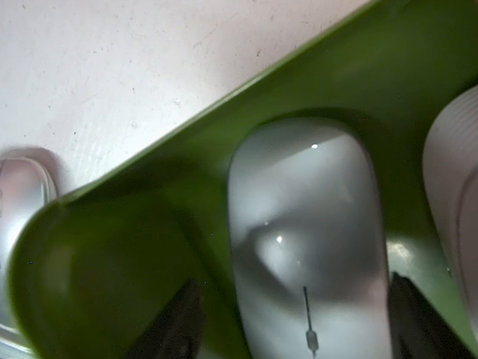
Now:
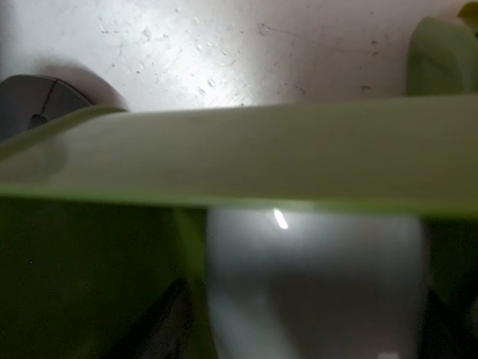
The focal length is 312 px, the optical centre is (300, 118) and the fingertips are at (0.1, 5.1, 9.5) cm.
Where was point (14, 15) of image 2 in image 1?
[70, 176]
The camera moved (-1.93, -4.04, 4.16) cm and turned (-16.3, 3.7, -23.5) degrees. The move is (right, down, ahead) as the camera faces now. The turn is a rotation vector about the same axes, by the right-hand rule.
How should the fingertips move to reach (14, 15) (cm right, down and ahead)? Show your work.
In image 1: (70, 176)
Lens distortion: small, but non-square pixels can throw off triangulation
Depth by eye ≈ 14.8 cm
Right of the camera ≈ -13.6 cm
Down from the camera ≈ -4.5 cm
Offset = (right, down, depth) − fingertips = (-13.6, -4.5, 14.8) − (0.1, 5.1, 9.5) = (-13.7, -9.6, 5.3) cm
Between the fingers? no
